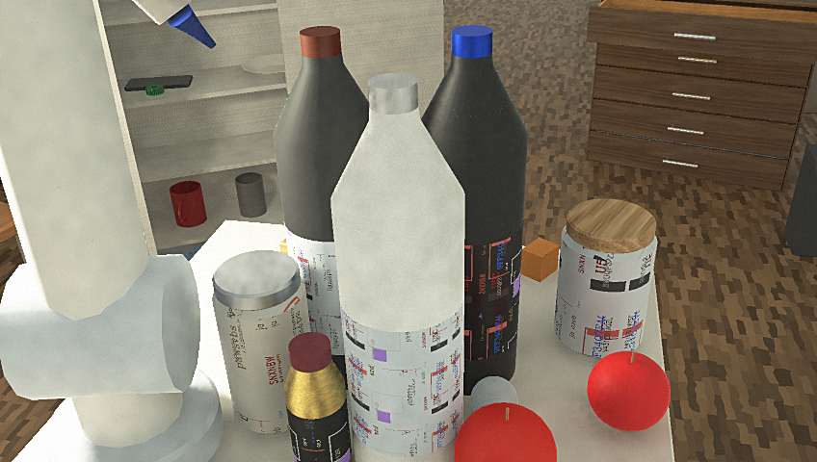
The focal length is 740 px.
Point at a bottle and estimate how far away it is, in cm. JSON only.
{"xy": [401, 283], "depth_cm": 46.8}
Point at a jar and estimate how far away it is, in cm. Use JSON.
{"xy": [604, 276], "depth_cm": 64.4}
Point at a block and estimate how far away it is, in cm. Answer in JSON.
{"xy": [540, 259], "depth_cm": 79.3}
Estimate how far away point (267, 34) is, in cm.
183.6
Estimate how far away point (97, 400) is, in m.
0.545
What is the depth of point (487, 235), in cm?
57.6
